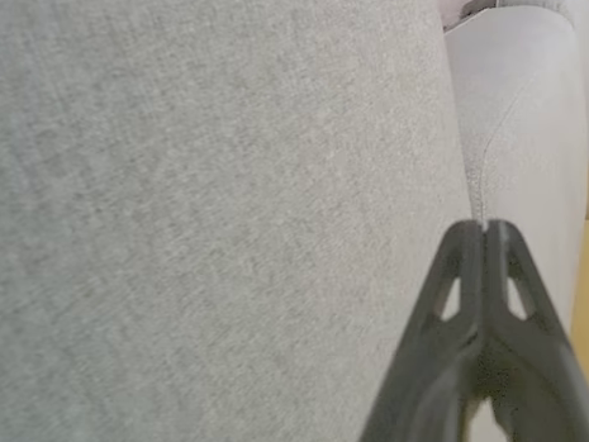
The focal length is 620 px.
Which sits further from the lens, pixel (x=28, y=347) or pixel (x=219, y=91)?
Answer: pixel (x=219, y=91)
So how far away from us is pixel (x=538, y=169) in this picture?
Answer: Depth: 792 mm.
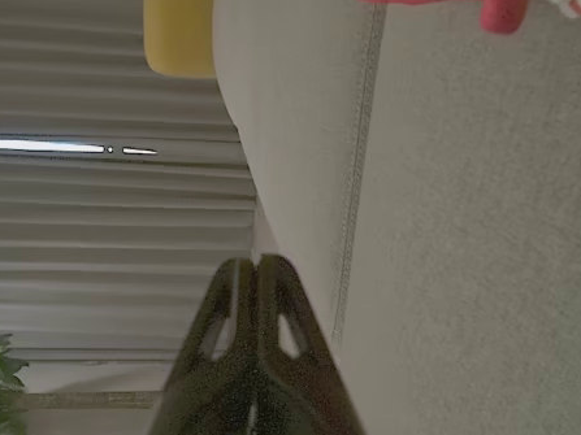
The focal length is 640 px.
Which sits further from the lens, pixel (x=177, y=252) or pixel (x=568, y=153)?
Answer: pixel (x=177, y=252)
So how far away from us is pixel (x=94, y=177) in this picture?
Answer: Depth: 3802 mm.
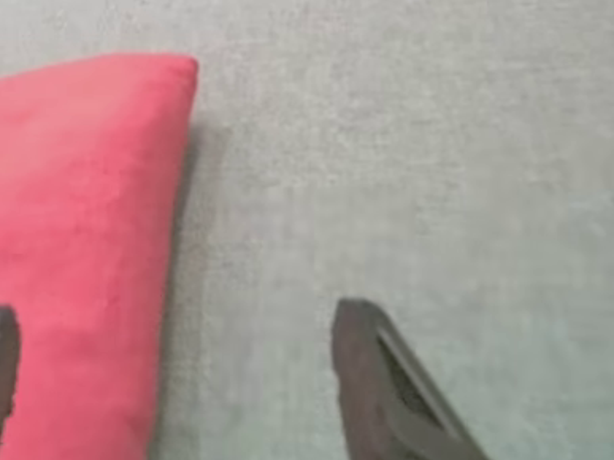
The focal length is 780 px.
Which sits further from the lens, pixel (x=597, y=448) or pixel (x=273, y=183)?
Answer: pixel (x=273, y=183)
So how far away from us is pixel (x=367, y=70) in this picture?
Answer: Depth: 246 mm.
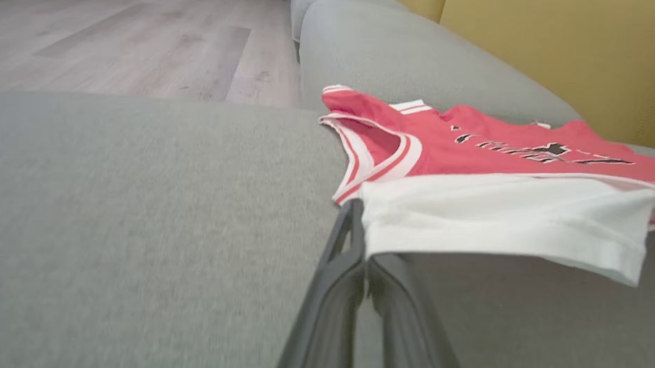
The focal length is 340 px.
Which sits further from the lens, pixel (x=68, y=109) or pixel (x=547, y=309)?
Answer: pixel (x=68, y=109)
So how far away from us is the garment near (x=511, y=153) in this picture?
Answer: Depth: 281 mm.
